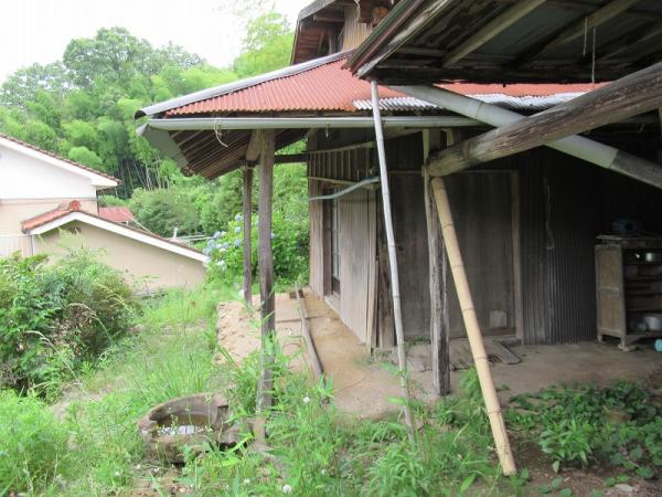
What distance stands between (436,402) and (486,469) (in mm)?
1177

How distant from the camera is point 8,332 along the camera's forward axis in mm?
6773

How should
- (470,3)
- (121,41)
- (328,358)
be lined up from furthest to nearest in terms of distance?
1. (121,41)
2. (328,358)
3. (470,3)

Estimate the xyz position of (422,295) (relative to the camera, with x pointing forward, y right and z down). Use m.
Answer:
(5.65, 1.05, 0.54)

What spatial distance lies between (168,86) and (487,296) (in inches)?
1327

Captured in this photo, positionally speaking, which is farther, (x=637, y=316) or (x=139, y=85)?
(x=139, y=85)

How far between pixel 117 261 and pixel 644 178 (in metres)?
13.2

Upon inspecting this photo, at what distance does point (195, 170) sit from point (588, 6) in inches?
227

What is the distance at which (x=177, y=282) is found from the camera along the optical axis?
14.0 m

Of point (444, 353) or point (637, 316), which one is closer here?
point (444, 353)

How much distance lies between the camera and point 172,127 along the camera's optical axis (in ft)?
12.0

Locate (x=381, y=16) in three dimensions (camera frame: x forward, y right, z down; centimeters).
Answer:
(402, 41, -191)

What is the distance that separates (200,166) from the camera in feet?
23.4

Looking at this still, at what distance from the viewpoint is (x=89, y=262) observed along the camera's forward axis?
8.19m

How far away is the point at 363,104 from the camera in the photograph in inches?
158

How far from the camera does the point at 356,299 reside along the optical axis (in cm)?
634

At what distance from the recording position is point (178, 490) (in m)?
3.38

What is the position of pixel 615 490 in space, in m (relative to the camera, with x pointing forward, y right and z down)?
(2.98, 1.73, 1.48)

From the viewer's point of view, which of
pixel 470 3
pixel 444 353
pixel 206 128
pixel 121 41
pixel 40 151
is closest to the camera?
pixel 470 3

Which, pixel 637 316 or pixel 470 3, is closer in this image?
pixel 470 3

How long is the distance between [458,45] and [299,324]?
16.3ft

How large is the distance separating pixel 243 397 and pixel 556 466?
2439 mm

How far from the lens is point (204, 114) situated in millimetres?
3691
